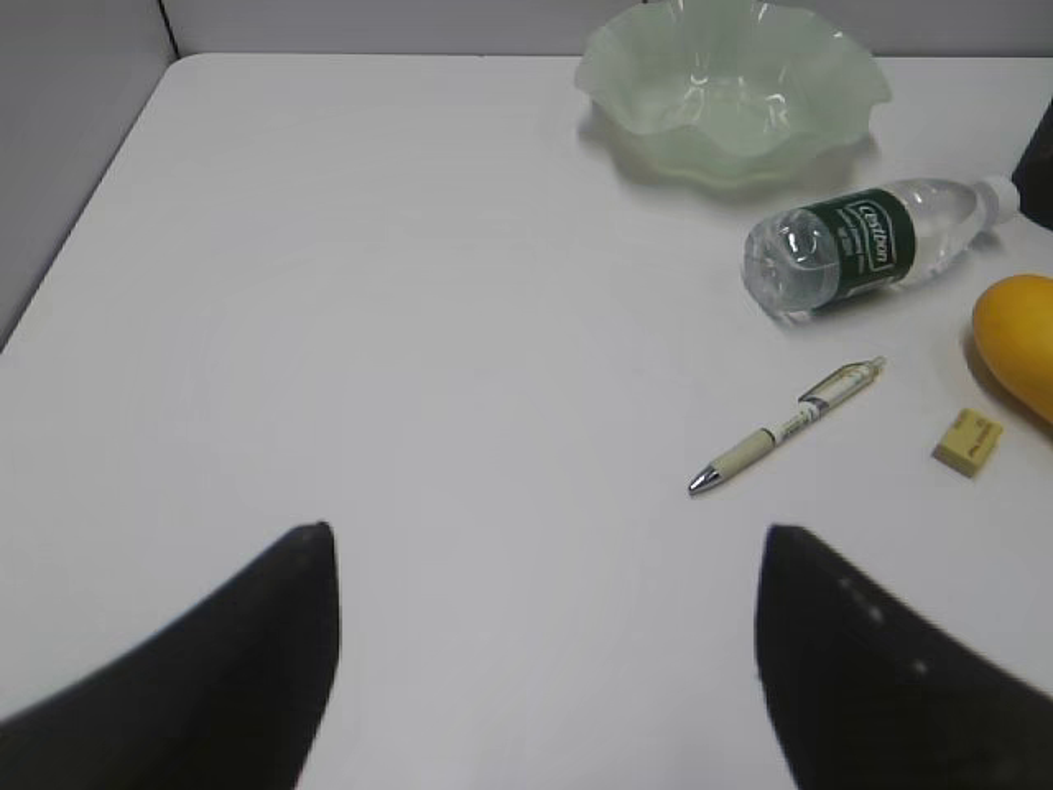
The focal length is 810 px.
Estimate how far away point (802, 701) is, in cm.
10.2
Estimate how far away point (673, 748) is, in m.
0.327
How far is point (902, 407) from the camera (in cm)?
44.1
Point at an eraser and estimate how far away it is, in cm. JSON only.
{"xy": [971, 440], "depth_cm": 41.2}
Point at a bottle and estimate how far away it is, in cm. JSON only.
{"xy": [820, 254], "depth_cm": 45.2}
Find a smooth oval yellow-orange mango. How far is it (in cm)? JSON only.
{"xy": [1014, 308], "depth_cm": 43.1}
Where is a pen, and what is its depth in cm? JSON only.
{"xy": [853, 377], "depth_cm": 44.5}
